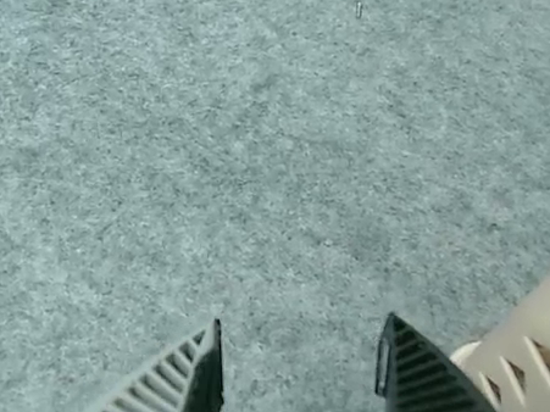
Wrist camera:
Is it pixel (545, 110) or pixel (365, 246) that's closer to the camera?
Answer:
Pixel (365, 246).
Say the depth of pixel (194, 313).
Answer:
6.8 inches.
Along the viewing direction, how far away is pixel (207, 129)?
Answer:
8.2 inches.
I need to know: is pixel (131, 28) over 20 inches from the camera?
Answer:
No.
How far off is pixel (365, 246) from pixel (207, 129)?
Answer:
2.8 inches.
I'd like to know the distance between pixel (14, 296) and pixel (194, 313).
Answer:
2.2 inches.
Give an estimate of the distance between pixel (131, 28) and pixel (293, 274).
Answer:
4.8 inches.
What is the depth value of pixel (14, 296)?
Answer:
6.6 inches.
